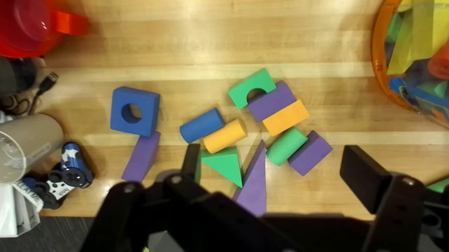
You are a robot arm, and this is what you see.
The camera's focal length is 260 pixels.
Q: I'd like the real length of the cylinder, please. Give it in centimetres.
A: around 7.9 cm
Q: Between the blue holed block at x=134, y=110 and the purple wedge at x=254, y=185, what's the distance in centimetres?
A: Best guess: 27.2 cm.
Q: Compared to 2 cm, is the cylinder wider?
A: Yes.
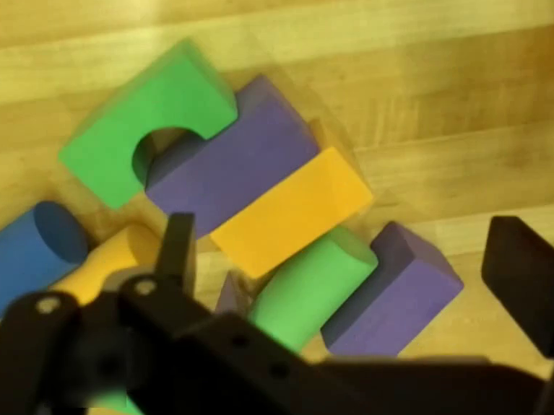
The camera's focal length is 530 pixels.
Q: I'd like the real length of the yellow-orange rectangular block at x=292, y=213, please. Give it in centimetres.
A: around 7.3 cm
Q: Between the yellow-orange rectangular block at x=292, y=213 and the purple block at x=237, y=162, what's the distance in centimetres?
A: Best guess: 3.6 cm.
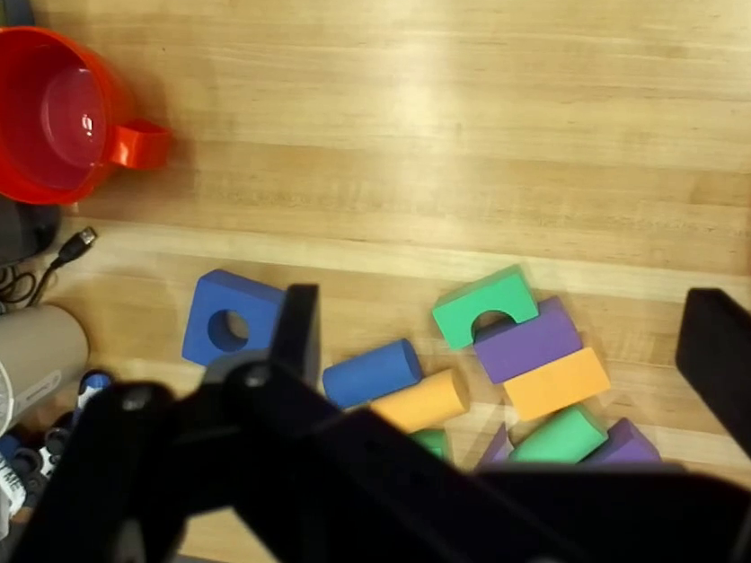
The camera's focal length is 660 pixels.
Q: Between the yellow-orange rectangular block at x=557, y=384 and the red bowl at x=31, y=114, what's the distance in centimetres?
A: Best guess: 50.3 cm.
